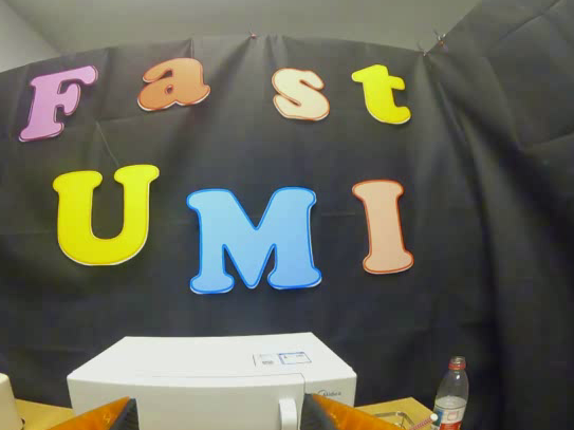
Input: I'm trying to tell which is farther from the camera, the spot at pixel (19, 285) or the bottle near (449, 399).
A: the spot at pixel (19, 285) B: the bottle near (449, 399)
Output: A
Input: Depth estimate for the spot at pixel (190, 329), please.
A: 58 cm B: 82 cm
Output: B
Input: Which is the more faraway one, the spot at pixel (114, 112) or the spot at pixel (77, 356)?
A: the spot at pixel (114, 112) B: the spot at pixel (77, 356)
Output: A
